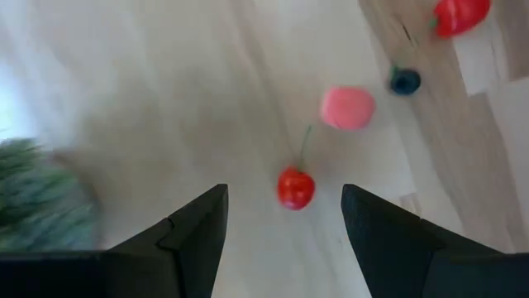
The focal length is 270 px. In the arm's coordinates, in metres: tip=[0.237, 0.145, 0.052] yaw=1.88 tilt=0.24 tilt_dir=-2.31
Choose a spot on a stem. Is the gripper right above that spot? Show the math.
Stem: at (304, 146)
Spot straight below the gripper: (294, 169)
Gap right in the picture ≈ 0.006 m
Gap up in the picture ≈ 0.014 m
Picture right, in the arm's axes = (cos(yaw), sin(yaw)) = (cos(1.88), sin(1.88)) = (-0.304, 0.953)
Picture up, in the arm's axes = (-sin(yaw), cos(yaw)) = (-0.953, -0.304)
Move = gap right · picture right + gap up · picture up = 0.006 · (-0.304, 0.953) + 0.014 · (-0.953, -0.304) = (-0.015, 0.001) m
Goal = tip + move = (0.237, 0.145) + (-0.015, 0.001) = (0.222, 0.146) m
Length of the move = √((-0.015)² + 0.001²) = 0.015 m
Lined up (within 0.02 m)? 0.015 < 0.02, so yes
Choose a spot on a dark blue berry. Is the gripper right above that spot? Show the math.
Dark blue berry: at (404, 80)
Spot straight below the gripper: (294, 169)
Gap right in the picture ≈ 0.063 m
Gap up in the picture ≈ 0.052 m
Picture right, in the arm's axes = (cos(yaw), sin(yaw)) = (cos(1.88), sin(1.88)) = (-0.304, 0.953)
Picture up, in the arm's axes = (-sin(yaw), cos(yaw)) = (-0.953, -0.304)
Move = gap right · picture right + gap up · picture up = 0.063 · (-0.304, 0.953) + 0.052 · (-0.953, -0.304) = (-0.069, 0.044) m
Goal = tip + move = (0.237, 0.145) + (-0.069, 0.044) = (0.168, 0.189) m
Length of the move = √((-0.069)² + 0.044²) = 0.082 m
Lined up (within 0.02 m)? 0.082 ≥ 0.02, so no
